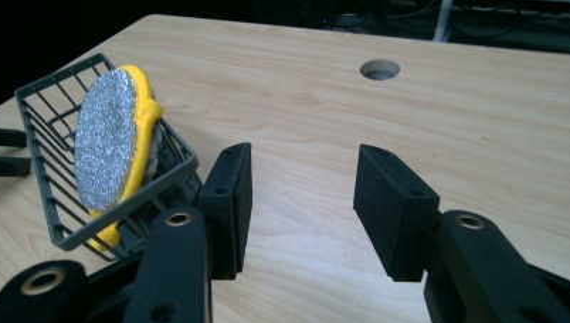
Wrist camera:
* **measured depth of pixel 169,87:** 17.9 inches
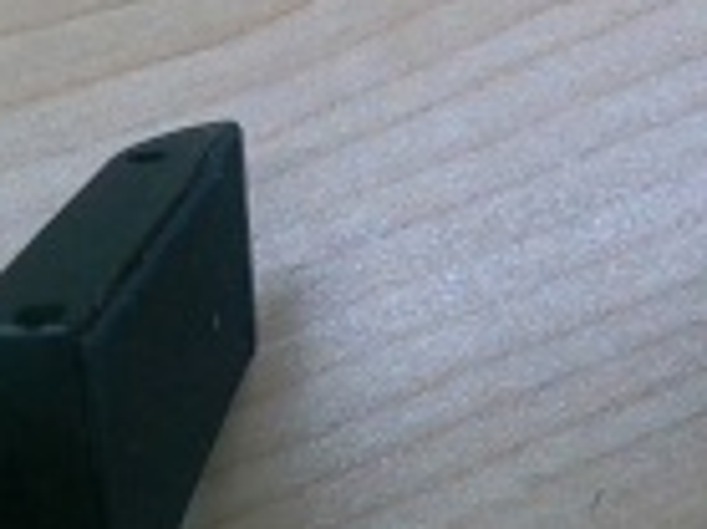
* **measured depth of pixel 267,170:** 4.8 inches
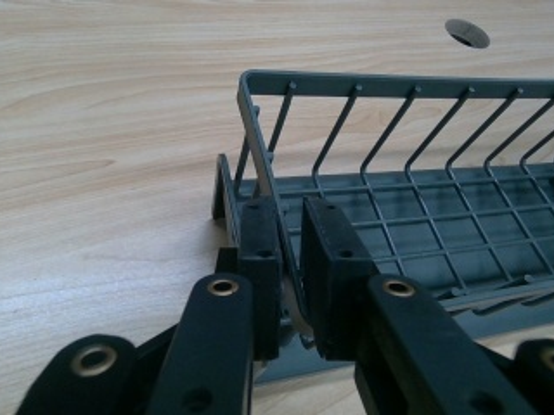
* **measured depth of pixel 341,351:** 3.2 inches
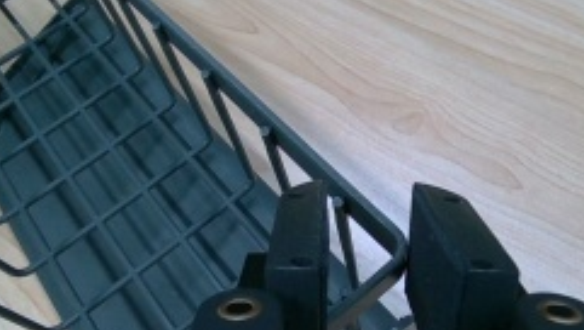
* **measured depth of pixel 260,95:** 10.7 inches
